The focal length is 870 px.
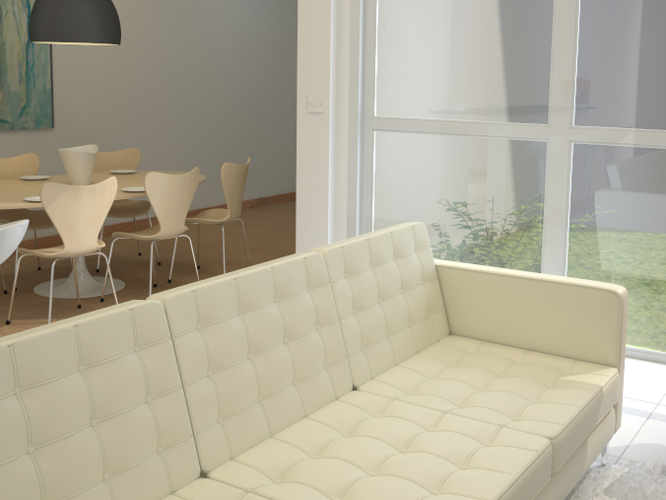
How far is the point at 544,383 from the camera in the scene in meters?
3.21

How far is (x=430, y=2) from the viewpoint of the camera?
5.17 meters

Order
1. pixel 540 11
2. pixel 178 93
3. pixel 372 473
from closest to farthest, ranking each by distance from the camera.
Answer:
1. pixel 372 473
2. pixel 540 11
3. pixel 178 93

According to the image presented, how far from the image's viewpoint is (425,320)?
11.7 ft

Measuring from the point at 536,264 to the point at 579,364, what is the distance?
5.70ft

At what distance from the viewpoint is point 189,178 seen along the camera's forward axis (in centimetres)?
585

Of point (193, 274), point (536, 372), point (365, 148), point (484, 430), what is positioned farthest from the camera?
point (193, 274)

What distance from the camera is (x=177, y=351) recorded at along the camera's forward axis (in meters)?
2.43

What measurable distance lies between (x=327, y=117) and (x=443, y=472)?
11.1 ft

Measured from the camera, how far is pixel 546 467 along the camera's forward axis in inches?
104

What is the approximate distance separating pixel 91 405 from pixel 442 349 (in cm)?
169

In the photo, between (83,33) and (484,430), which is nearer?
(484,430)

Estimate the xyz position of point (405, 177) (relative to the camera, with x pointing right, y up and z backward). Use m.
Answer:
(0.46, 0.46, -5.46)

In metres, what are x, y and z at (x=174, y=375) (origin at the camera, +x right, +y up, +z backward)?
(-0.42, -0.34, -2.41)

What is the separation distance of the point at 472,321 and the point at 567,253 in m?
1.53

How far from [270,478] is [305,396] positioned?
0.43 m

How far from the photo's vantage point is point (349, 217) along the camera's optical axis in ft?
18.6

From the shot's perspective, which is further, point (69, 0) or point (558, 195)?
point (69, 0)

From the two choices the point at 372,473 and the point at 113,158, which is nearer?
the point at 372,473

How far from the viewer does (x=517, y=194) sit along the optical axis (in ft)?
16.6

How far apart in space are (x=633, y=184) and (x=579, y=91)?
1.97 ft

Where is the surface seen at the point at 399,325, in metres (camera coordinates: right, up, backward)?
(0.26, -0.29, -3.40)

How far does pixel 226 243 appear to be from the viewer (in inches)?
315
